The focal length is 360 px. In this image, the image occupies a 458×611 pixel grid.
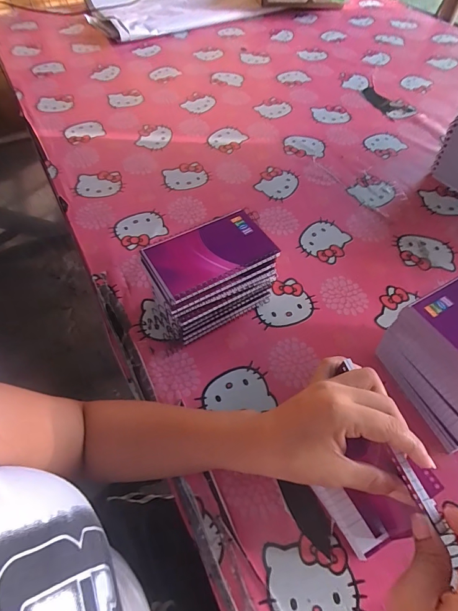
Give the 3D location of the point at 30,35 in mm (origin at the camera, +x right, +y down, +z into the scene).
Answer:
(-594, -808, 1076)

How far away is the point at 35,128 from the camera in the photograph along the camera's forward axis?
2.384 feet

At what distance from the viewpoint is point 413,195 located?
0.629 m

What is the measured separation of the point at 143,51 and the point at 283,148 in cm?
57.3

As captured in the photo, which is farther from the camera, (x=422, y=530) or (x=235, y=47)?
(x=235, y=47)

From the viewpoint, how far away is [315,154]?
0.693 m

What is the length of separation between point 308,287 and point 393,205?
9.81 inches

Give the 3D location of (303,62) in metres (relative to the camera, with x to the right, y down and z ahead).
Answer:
(0.192, -0.624, 0.922)

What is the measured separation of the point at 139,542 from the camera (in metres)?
0.444

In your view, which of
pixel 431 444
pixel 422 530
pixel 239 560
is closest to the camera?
pixel 422 530

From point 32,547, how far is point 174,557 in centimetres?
31.5

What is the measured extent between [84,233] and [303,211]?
359 millimetres

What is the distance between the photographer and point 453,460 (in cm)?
38.3

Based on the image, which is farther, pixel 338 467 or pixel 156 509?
pixel 156 509

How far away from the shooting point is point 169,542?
463 mm

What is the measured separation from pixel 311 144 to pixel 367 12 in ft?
2.453

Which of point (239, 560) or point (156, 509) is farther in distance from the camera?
point (156, 509)

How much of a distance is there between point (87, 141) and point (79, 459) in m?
0.635

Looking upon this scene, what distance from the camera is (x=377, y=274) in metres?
0.527

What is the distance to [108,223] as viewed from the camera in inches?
22.84

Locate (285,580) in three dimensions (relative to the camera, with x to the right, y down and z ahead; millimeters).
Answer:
(50, 246, 322)

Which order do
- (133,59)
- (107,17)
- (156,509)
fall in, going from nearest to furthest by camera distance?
(156,509), (133,59), (107,17)

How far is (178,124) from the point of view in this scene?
74.3 cm
